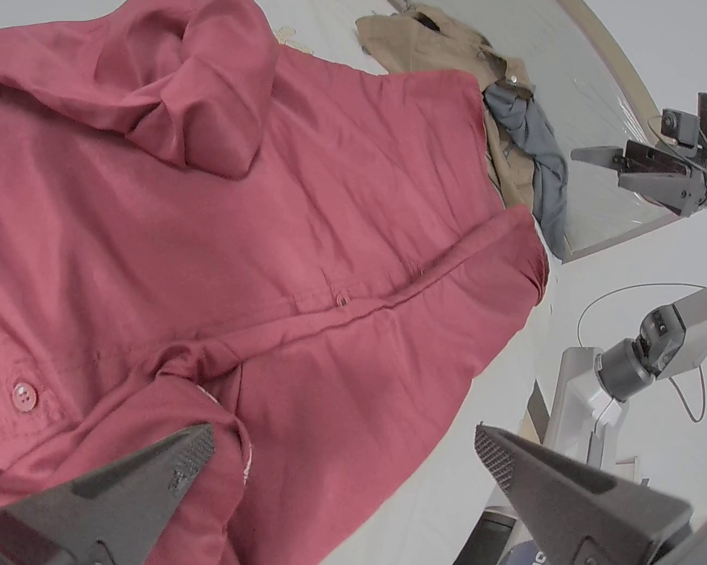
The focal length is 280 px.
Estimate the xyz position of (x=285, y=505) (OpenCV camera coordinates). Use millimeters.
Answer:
(-33, 111, 113)

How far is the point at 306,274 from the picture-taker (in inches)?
6.90

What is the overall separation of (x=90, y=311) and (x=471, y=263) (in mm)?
293

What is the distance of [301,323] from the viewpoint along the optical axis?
0.534 feet

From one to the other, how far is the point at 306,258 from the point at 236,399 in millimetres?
95

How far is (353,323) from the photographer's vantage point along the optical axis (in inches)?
7.16

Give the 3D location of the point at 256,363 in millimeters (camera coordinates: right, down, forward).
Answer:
(-51, 43, 139)

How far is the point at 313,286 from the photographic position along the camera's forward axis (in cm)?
17.6

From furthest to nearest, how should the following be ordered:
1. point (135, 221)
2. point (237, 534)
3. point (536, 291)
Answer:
1. point (536, 291)
2. point (135, 221)
3. point (237, 534)

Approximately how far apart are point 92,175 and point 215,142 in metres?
0.070

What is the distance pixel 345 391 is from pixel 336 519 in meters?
0.073

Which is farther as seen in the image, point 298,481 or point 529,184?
point 529,184

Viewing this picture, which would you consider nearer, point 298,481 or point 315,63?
point 298,481

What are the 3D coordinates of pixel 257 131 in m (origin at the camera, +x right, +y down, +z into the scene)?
(-0.060, -0.097, 0.160)

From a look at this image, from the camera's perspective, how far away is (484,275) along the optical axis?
278 millimetres

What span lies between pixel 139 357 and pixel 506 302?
31.6cm

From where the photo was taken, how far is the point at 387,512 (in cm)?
16.2

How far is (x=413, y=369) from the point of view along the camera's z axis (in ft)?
0.615

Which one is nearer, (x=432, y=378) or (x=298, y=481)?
(x=298, y=481)

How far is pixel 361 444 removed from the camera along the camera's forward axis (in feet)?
0.486

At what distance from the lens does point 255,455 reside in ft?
0.393

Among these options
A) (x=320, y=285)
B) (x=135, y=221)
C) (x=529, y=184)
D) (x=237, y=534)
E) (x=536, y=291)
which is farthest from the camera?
(x=529, y=184)

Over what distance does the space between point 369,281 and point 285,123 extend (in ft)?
0.473
